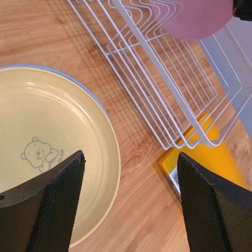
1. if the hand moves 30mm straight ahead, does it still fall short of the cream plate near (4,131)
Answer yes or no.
yes
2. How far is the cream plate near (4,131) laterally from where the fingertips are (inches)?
5.8in left.
